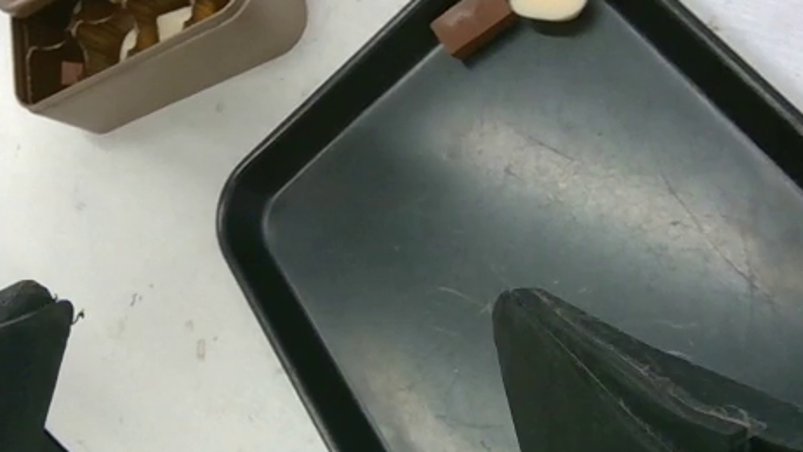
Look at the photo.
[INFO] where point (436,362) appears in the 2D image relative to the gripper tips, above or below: below
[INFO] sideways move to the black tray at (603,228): 5.5 inches right
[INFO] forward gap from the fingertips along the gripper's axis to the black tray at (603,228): 4.8 inches
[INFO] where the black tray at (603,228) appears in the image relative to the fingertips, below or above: above
